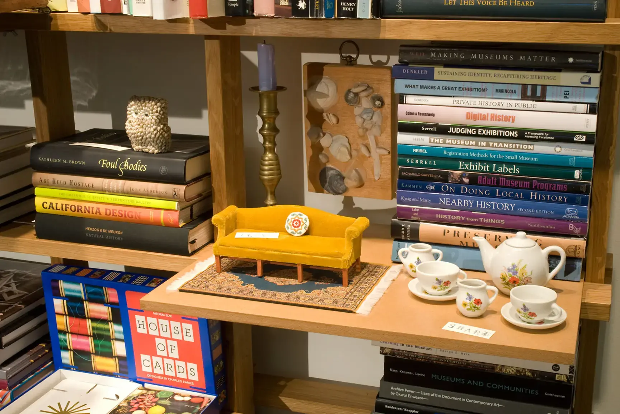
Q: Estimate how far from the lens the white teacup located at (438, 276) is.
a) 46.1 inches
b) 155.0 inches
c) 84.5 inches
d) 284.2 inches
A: a
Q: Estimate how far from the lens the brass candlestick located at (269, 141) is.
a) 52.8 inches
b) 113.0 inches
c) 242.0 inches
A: a
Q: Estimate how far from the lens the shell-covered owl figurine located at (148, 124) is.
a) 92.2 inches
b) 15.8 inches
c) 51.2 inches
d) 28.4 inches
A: c
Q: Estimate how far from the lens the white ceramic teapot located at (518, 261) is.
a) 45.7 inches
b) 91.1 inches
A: a
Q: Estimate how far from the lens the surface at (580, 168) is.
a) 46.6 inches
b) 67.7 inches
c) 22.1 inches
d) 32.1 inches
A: a
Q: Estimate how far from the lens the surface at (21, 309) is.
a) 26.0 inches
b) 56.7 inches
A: b
